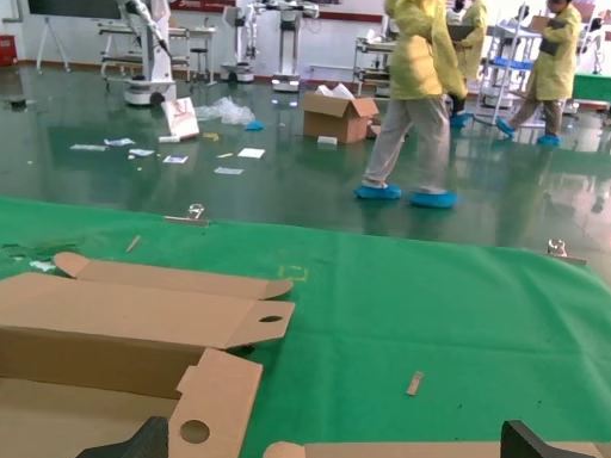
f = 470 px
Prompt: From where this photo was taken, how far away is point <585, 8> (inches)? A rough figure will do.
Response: Somewhere near 191 in.

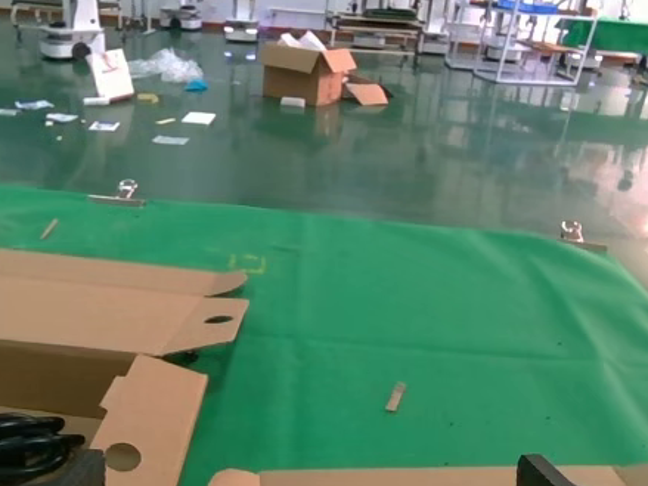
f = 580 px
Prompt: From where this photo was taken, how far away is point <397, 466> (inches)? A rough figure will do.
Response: Somewhere near 16 in.

